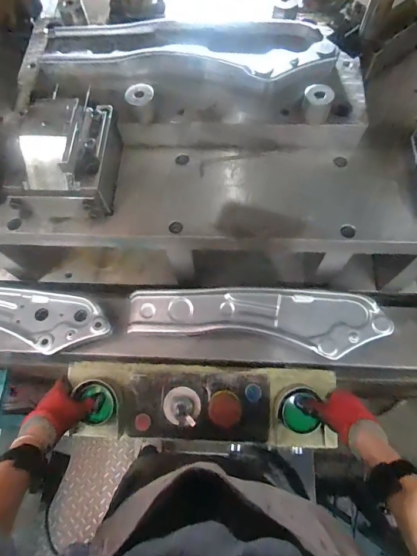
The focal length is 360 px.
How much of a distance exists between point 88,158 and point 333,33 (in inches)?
17.23

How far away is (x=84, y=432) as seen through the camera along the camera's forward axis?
0.666 meters

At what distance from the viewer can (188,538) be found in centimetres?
26.4

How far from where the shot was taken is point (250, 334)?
2.204ft

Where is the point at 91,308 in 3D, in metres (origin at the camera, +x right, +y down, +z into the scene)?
(-0.218, 0.057, 0.670)

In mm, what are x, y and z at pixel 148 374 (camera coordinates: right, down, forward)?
(-111, 181, 670)

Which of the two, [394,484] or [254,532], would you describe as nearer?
[254,532]

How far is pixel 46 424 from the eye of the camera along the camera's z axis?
1.797 feet

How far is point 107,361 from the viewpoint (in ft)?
2.199

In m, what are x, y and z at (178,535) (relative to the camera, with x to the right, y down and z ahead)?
(-0.022, 0.190, 0.265)

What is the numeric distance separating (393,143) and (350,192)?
102 millimetres

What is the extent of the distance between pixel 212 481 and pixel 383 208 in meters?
0.449

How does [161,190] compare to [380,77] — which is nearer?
[161,190]

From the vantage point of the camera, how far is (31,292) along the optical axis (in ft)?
2.264

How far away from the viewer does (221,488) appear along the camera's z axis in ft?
0.924

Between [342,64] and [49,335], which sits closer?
[342,64]

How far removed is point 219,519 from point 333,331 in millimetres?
409

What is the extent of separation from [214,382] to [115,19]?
66.5 centimetres

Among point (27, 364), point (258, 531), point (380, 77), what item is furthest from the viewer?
point (27, 364)

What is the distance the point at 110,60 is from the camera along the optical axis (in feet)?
1.798

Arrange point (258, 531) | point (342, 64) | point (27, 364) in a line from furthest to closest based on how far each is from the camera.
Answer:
point (27, 364) > point (342, 64) > point (258, 531)

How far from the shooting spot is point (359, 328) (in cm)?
61.6

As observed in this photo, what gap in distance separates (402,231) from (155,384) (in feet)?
1.588
